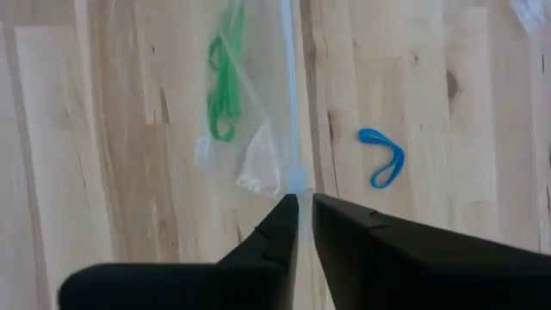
**Question:** What is the depth gap between the gripper fingertips and the plastic bag at pixel (247, 145), along the approach direction only? Tell me briefly.
**Answer:** Around 125 millimetres forward.

**Question:** Relative to the gripper, how far over to the left or right is the plastic bag at pixel (247, 145)? Tell me briefly.
**Answer:** Looks like 35 millimetres left.

